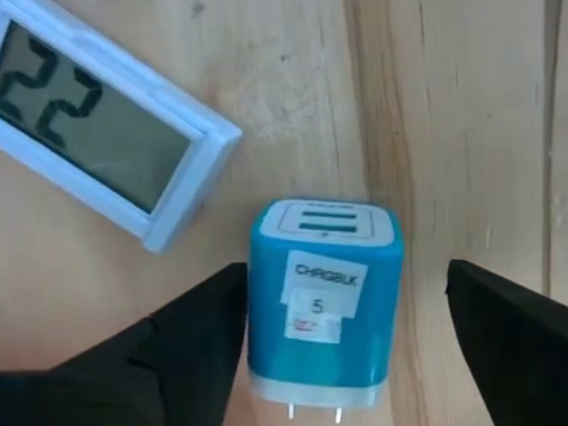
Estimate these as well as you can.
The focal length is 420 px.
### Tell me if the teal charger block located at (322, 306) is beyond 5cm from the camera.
yep

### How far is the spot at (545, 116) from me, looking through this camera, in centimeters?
roughly 9.7cm

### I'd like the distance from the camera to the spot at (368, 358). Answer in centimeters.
roughly 9.0cm

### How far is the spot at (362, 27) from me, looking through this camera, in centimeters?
roughly 9.8cm

